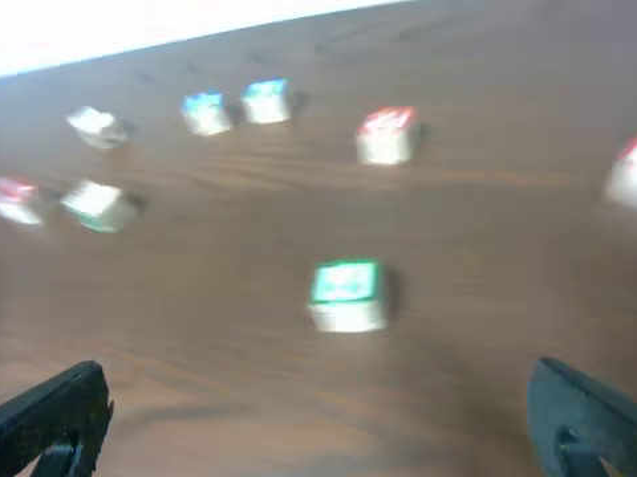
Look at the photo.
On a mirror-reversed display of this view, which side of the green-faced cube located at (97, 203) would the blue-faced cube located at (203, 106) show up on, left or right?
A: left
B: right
A

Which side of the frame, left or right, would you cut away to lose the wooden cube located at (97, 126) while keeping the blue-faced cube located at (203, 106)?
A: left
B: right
A

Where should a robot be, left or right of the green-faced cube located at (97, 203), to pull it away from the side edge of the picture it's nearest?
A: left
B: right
B

